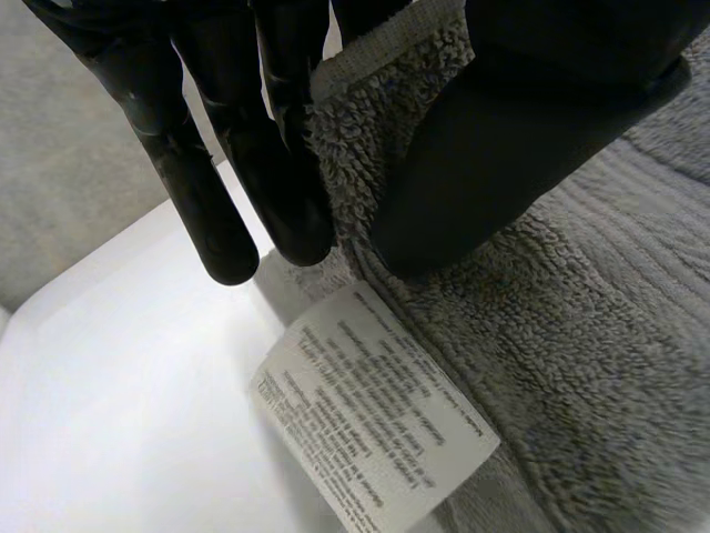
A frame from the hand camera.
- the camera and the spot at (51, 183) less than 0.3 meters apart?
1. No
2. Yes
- 1
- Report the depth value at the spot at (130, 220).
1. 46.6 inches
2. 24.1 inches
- 2
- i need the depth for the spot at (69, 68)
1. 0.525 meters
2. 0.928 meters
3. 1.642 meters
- 1
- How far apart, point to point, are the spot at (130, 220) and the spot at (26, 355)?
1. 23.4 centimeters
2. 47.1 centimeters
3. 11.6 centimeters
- 1
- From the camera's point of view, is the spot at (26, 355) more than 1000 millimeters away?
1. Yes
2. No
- 2
